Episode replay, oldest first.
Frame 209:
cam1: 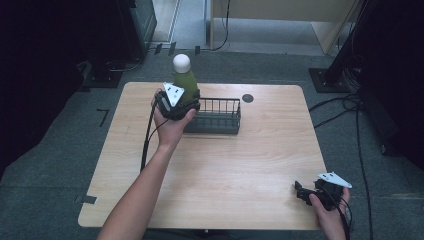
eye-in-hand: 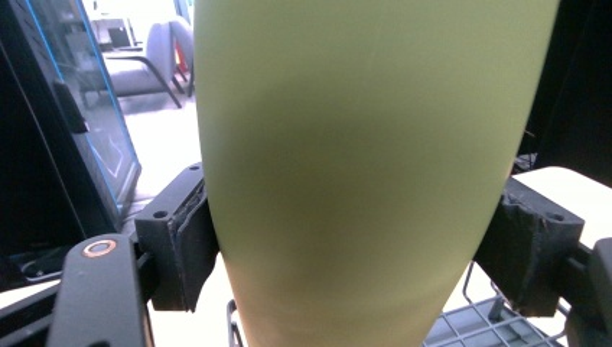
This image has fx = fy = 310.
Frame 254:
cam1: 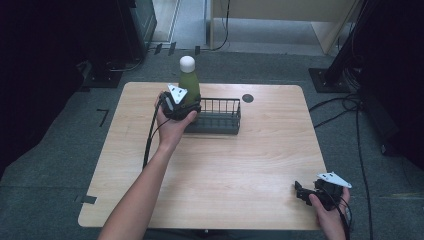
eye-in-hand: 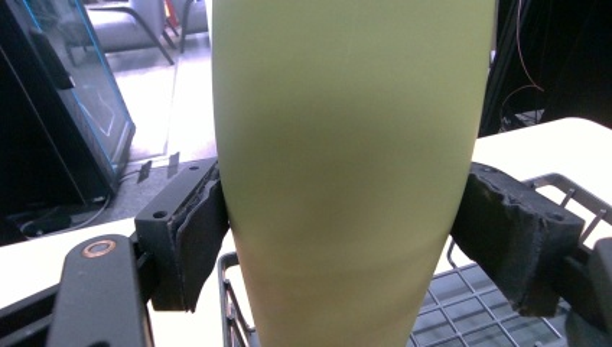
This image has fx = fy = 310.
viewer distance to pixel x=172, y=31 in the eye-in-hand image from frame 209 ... 116.6 in
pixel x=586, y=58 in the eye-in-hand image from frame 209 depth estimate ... 43.6 in
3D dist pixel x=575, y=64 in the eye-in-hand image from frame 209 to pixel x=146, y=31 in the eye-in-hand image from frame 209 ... 123.9 in
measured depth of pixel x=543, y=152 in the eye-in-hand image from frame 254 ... 16.1 in
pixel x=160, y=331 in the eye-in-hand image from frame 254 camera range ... 9.6 in
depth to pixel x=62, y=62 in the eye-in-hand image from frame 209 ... 44.1 in
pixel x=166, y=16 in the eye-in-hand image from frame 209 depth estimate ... 120.1 in
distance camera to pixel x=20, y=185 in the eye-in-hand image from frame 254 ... 42.2 in
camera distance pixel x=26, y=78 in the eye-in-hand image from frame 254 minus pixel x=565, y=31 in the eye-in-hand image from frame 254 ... -8.5 in
